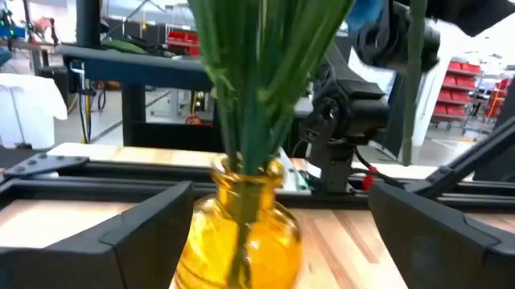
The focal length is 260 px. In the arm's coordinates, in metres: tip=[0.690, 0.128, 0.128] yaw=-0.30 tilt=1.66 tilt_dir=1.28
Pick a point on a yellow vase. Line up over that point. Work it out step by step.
Yellow vase: pixel (242, 236)
Where the gripper would land: (278, 231)
Offset right in the image ≈ -0.016 m
Offset up in the image ≈ -0.003 m
Image right, in the arm's axes = (cos(yaw), sin(yaw)) = (cos(-0.30), sin(-0.30)) = (0.955, -0.296)
Image up, in the arm's axes = (-sin(yaw), cos(yaw)) = (0.296, 0.955)
Move = offset right · image right + offset up · image up = -0.016 · (0.955, -0.296) + (-0.003) · (0.296, 0.955) = (-0.016, 0.002) m
New position = tip + move = (0.690, 0.128) + (-0.016, 0.002) = (0.674, 0.130) m
Length of the move = √((-0.016)² + 0.002²) = 0.016 m
Lined up before the move (within 0.02 m)? 0.016 < 0.02, so yes
